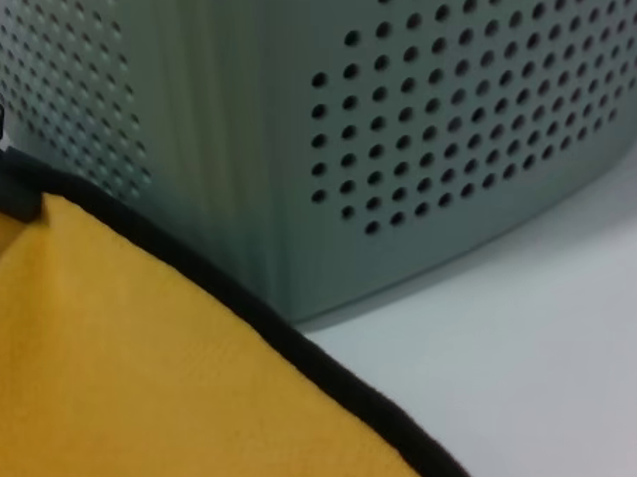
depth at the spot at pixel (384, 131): 11.1 inches
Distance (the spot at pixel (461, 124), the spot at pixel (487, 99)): 0.5 inches
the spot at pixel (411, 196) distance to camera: 12.2 inches
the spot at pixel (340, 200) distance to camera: 11.5 inches
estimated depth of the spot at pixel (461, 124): 11.9 inches
